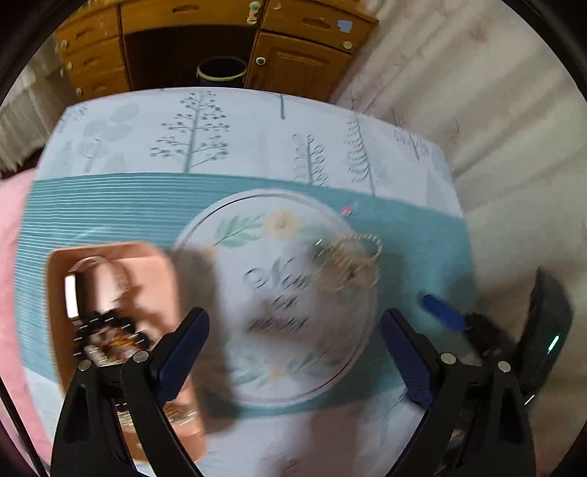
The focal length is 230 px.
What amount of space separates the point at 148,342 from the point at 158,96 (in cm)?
27.8

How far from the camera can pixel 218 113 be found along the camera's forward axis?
0.219 metres

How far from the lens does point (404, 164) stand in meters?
0.287

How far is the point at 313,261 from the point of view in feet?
0.695

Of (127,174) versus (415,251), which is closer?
(127,174)

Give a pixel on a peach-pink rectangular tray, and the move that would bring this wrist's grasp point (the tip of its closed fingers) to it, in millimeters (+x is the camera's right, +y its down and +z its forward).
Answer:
(110, 253), offset (-144, -31, 6)

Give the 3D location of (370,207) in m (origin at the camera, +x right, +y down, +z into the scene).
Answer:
(0.090, -0.048, 0.247)

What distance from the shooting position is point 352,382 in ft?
0.645

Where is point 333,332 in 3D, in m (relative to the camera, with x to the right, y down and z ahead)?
(0.039, 0.079, 0.203)

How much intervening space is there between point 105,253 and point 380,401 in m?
0.309

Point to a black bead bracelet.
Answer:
(106,330)

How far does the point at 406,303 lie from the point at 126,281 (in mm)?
288

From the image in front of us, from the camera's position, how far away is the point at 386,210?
0.254m

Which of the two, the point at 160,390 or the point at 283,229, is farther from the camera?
the point at 283,229

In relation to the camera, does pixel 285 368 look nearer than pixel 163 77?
Yes

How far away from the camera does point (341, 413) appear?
0.608 ft

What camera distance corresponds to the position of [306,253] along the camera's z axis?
0.212 metres

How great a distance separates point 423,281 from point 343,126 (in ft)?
0.749

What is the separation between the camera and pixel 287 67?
2.016 feet
